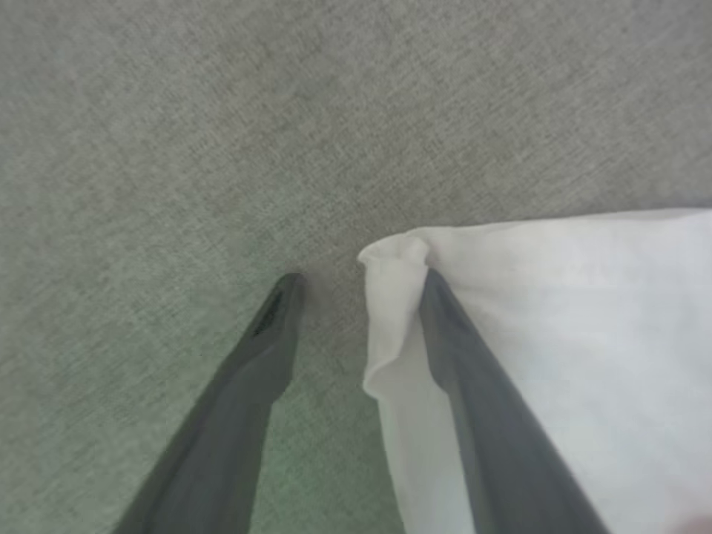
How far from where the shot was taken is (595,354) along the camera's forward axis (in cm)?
8.8

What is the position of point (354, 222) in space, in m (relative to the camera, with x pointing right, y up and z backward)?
(0.000, 0.011, -0.092)

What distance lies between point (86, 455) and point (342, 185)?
10.2 cm

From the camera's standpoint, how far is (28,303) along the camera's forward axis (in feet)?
0.32

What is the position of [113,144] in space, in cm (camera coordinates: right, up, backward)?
(-5.7, 2.9, -8.8)

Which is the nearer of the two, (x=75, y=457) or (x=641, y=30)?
(x=641, y=30)

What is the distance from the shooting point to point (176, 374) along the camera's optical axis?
0.325 ft

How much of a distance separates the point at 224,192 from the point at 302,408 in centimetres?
6.0

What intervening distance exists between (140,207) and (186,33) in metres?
0.04

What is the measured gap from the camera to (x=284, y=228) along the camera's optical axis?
0.09m

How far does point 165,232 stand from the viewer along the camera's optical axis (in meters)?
0.09

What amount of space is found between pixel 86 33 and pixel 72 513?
129mm

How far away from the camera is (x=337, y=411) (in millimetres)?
100

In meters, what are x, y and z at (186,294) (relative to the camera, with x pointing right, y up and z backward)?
(-0.043, -0.007, -0.095)

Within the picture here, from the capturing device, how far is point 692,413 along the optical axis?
87 millimetres

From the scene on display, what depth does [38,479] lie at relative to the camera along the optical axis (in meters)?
0.10

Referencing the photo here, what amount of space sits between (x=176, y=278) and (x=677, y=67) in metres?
0.13

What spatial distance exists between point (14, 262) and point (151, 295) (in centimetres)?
3.6

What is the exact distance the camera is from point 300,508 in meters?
0.10

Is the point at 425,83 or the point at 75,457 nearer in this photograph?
the point at 425,83
